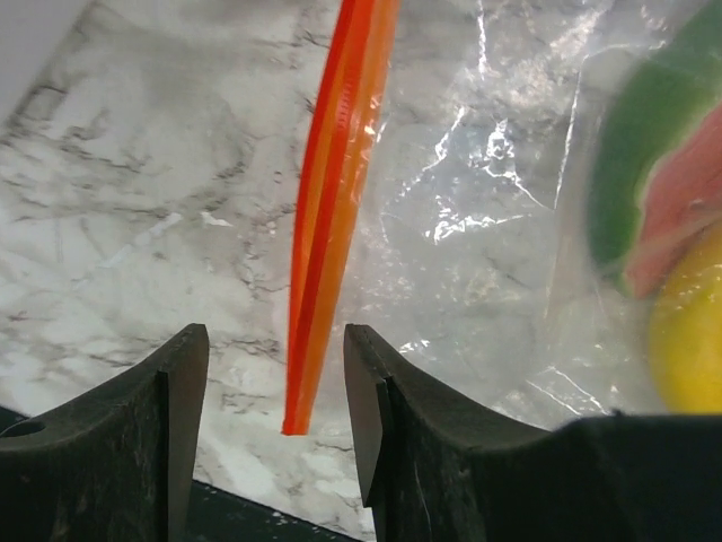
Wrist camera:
Name the side of the yellow banana where the orange zip strip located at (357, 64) is, right or left. Left
Suppose someone insists the yellow banana is not closer to the camera than the orange zip strip. Are they right or wrong? Right
Are both of these false from the camera's view: 'the yellow banana is right of the gripper' and 'the gripper is left of the yellow banana'? No
If the image is revealed gradually from the bottom up, which of the orange zip strip or the yellow banana appears last? The orange zip strip
If the yellow banana and the orange zip strip were towed in a line straight toward the camera, would the orange zip strip be in front? Yes
